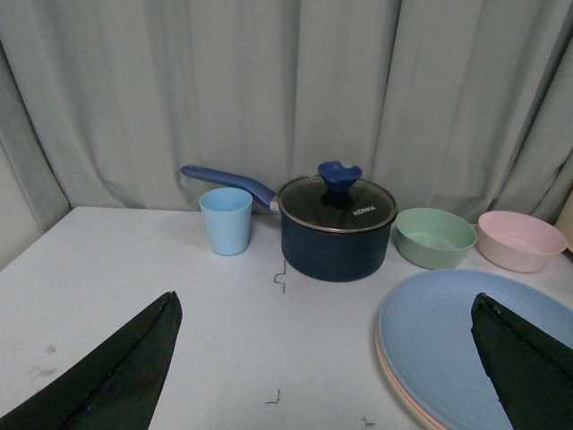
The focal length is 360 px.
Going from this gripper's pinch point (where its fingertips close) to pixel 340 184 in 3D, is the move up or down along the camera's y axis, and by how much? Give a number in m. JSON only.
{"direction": "up", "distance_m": 0.070}

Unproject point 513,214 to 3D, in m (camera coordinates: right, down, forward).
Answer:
(0.381, -0.010, 0.594)

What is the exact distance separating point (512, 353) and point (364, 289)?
41.4 centimetres

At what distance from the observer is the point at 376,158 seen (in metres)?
0.560

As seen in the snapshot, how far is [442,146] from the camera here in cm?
54.1

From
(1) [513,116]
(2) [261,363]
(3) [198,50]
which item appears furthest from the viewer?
(1) [513,116]

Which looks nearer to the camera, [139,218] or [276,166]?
[276,166]

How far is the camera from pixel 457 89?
1.612 ft

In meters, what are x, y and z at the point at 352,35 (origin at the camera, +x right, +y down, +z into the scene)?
(0.086, -0.241, 0.463)

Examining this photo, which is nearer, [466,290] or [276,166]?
[466,290]

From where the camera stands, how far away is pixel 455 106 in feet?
1.654

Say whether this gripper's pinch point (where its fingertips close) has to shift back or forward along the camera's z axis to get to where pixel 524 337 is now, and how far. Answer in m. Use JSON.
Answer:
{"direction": "back", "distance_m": 0.022}

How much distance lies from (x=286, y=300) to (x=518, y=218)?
423mm

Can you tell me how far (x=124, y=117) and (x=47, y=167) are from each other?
0.584 feet

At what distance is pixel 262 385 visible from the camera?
36.1cm

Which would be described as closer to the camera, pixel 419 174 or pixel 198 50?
pixel 198 50

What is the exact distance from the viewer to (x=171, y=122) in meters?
0.545

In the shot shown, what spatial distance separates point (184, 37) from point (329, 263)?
36.5cm

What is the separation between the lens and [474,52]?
1.566 ft

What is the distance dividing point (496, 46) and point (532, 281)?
334 millimetres

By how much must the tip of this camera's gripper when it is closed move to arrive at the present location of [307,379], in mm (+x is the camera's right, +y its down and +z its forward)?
(13, 143, 266)

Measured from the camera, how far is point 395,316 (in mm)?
415

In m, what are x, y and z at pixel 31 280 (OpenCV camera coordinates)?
(-0.353, 0.084, 0.491)

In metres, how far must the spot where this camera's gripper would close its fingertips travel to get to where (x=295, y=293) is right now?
0.386

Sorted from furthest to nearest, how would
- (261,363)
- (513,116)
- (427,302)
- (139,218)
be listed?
(139,218), (513,116), (427,302), (261,363)

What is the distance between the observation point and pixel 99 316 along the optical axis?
1.443 feet

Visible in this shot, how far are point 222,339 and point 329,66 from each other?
14.86 inches
